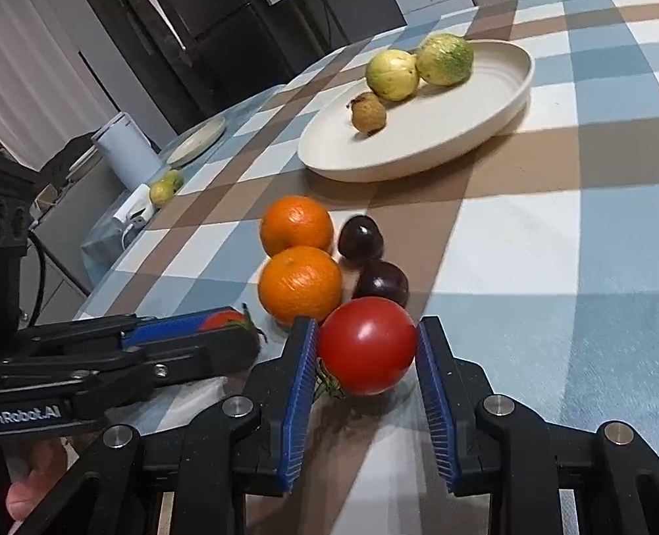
Taking depth into account, what's the distance between the point at (416, 215) and the point at (295, 166)?

Approx. 18.9cm.

Depth check: is the point at (295, 166) in front of the point at (273, 249) from the camera's point of view?

No.

Report the depth value at the point at (564, 462).

Approx. 6.3cm.

How much distance separates the camera from the point at (179, 110)?

Approx. 299.4cm.

What is the distance between the camera and the point at (589, 201)?

Approx. 17.5cm.

Estimate how far from the lens the point at (176, 155) is.

Approx. 109.5cm.

Please tell me the depth of the point at (416, 215) as seen from the camera.

Approx. 24.0cm.

